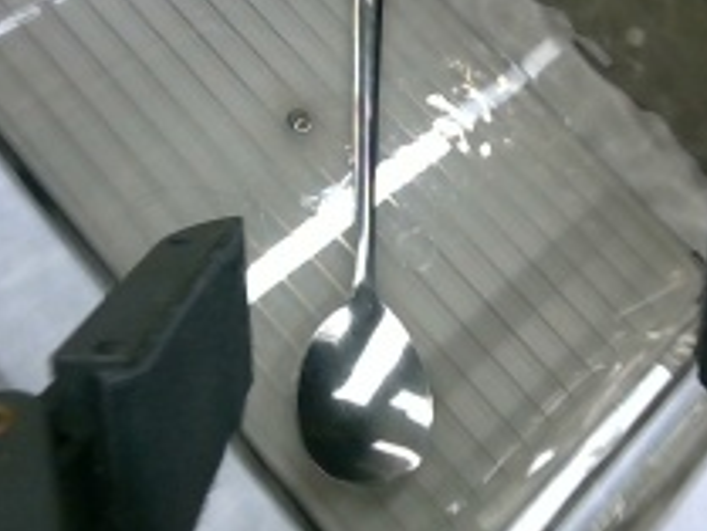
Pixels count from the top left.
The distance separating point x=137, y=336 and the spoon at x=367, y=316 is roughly 5 inches.
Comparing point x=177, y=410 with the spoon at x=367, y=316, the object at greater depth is the spoon at x=367, y=316.
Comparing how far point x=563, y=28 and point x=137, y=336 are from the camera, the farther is point x=563, y=28.
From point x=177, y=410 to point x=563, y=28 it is 8 inches.
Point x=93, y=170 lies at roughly 9 inches from the camera.
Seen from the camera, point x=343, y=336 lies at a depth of 8 inches.
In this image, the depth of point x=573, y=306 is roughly 9 inches.
